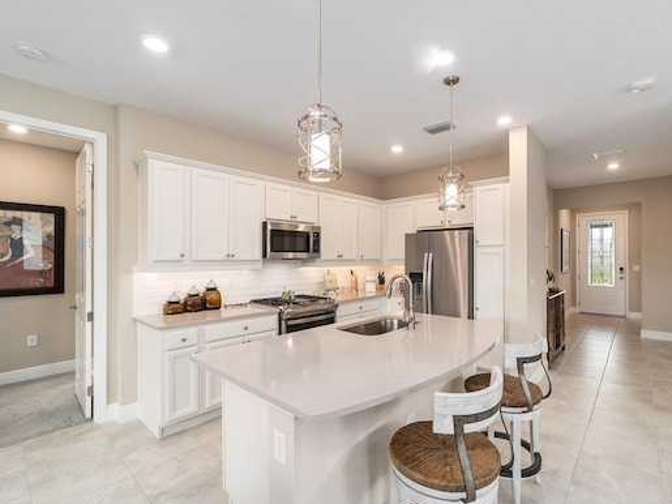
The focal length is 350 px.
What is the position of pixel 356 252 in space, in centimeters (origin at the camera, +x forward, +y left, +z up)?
(510, -33, -1)

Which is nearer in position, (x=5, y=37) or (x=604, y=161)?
(x=5, y=37)

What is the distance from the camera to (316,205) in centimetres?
458

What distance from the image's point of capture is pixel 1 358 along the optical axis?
4.26m

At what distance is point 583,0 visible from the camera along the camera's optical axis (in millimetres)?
1814

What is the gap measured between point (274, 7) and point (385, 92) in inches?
48.0

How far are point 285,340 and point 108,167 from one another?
243cm

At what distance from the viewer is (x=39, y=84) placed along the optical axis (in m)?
3.08

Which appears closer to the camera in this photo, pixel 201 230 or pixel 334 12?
pixel 334 12

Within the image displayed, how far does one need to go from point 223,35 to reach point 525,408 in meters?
2.98

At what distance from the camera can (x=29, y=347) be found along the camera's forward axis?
443 centimetres

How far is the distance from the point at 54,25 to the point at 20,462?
2969mm

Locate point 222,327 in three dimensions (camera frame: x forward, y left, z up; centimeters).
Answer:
(324, 100, -68)

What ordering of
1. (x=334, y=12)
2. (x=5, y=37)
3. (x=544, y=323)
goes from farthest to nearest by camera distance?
(x=544, y=323), (x=5, y=37), (x=334, y=12)

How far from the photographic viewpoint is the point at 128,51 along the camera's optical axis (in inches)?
100

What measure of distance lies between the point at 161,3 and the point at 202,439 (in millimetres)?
3045

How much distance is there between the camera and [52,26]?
2.33 meters

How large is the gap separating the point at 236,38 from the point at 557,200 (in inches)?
276

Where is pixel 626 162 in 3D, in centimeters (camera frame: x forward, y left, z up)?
(486, -436, 134)

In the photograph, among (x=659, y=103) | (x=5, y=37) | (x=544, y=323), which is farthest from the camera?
(x=544, y=323)

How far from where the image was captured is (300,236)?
14.2 ft

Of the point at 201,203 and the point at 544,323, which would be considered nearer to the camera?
the point at 201,203

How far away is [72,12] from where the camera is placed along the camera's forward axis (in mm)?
2176
